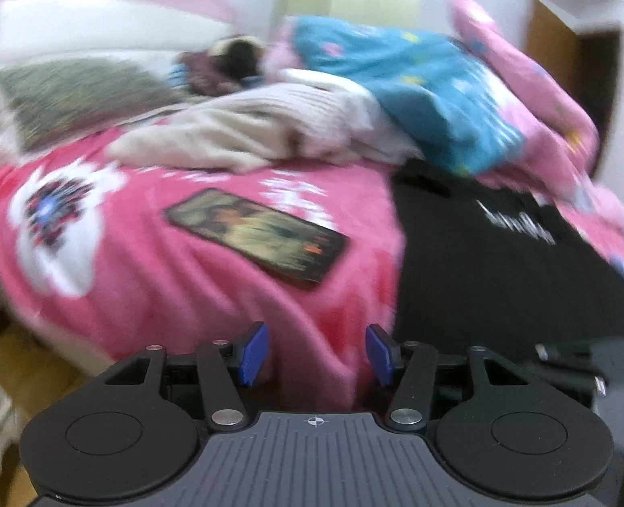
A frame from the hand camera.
**Tell me which of the crumpled beige garment located at (x=255, y=131) and the black garment located at (x=497, y=276) sits nearer to the lens. Tell me briefly.**
Should be the black garment.

**What distance separates the phone located at (x=255, y=234) from the camera in centimetres? Tell me briefly.**
It's about 24 centimetres away.

**So how far is the black garment located at (x=497, y=276) from the phone located at (x=255, y=234) in centimetres? Tell me briefly.**
Somewhere around 23 centimetres.

**Where along the depth axis is the pink bedspread located at (x=155, y=276), counting from the camera in centimetres? Tell me briefly.**
Depth: 21 centimetres.

**Tell me how far into the scene the surface at (x=539, y=454) sits, measured from the camera. Measure in centimetres. Tell me briefly.**
About 4 centimetres from the camera.

**What's the range from the camera to the surface at (x=445, y=103) in centimetres? Tell me briefly.**
44 centimetres from the camera.

